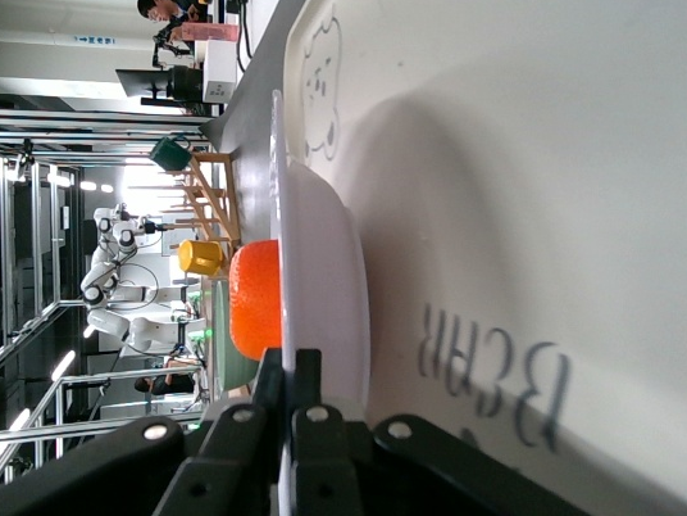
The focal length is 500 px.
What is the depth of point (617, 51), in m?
0.104
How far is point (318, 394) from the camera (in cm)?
13.0
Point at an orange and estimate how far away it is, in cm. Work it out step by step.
Pixel: (255, 265)
Edges: (253, 242), (256, 360)
Size in the image = sqrt((256 - 253)^2 + (360 - 242)^2) = 118 px
Actual size ≈ 5.6 cm
Distance from the camera = focal length * actual size / size in the image = 500 * 5.6 / 118 = 23.7 cm
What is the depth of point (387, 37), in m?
0.230
